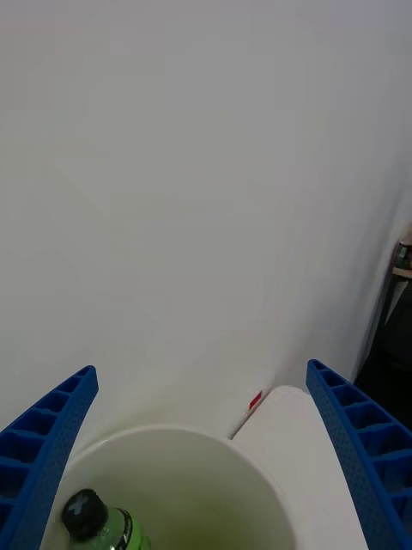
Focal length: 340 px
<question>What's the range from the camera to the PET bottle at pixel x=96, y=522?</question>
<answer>10.8 inches</answer>
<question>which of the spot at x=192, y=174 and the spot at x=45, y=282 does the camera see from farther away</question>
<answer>the spot at x=192, y=174</answer>
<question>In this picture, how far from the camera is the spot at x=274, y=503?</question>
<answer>10.4 inches</answer>
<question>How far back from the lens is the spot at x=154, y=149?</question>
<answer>10.0 inches</answer>
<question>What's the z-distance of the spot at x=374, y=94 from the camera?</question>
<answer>21.5 inches</answer>
